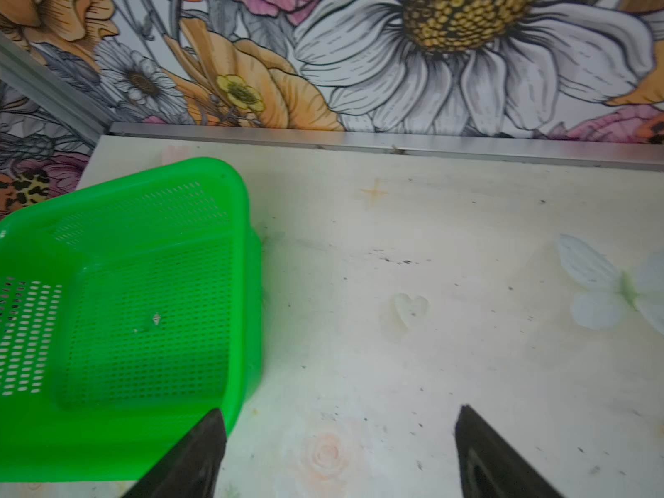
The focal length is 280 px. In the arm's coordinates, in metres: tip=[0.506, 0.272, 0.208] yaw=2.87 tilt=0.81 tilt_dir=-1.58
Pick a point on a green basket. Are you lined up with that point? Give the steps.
Green basket: pixel (105, 320)
Spot straight below the gripper: (389, 378)
Offset right in the picture ~ -0.380 m
Offset up in the picture ~ 0.065 m
Picture right, in the arm's axes = (cos(yaw), sin(yaw)) = (cos(2.87), sin(2.87)) = (-0.963, 0.268)
Picture up, in the arm's axes = (-sin(yaw), cos(yaw)) = (-0.268, -0.963)
Move = offset right * picture right + offset up * picture up = -0.380 * (-0.963, 0.268) + 0.065 * (-0.268, -0.963) = (0.349, -0.164) m
Goal = tip + move = (0.506, 0.272) + (0.349, -0.164) = (0.855, 0.108) m
Distance to move = sqrt(0.349**2 + (-0.164)**2) = 0.386 m
Lined up (within 0.02 m)? 0.386 >= 0.02, so no
